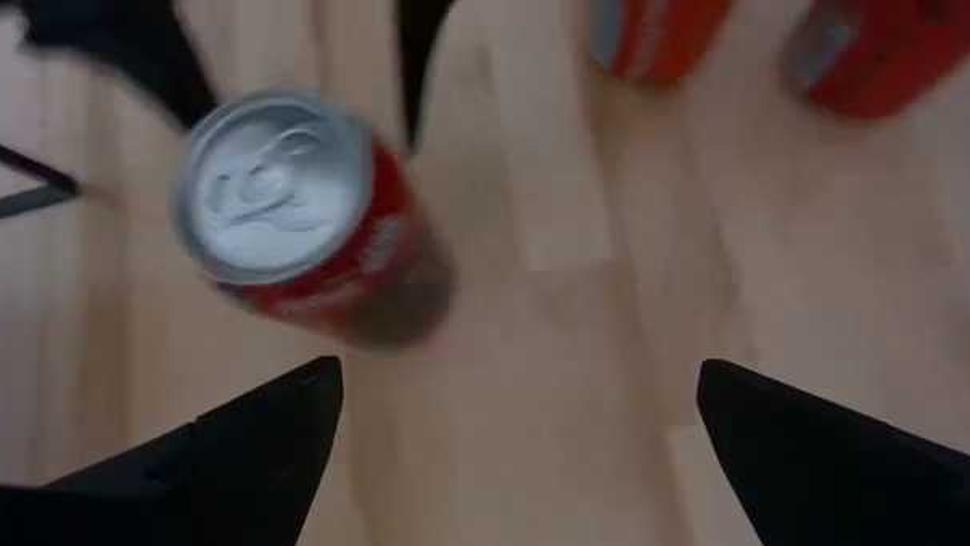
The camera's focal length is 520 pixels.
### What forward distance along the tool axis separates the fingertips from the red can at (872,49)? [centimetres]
12.6 cm

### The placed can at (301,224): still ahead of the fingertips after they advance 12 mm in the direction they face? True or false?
true

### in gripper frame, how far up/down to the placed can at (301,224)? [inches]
1.1 in up

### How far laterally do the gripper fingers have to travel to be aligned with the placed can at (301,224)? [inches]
2.1 in to the left

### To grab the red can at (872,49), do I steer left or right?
right

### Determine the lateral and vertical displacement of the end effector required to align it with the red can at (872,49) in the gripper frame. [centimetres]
14.4 cm to the right / 7.7 cm up

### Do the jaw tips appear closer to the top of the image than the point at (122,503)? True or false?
true

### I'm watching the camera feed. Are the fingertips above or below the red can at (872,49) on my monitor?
below

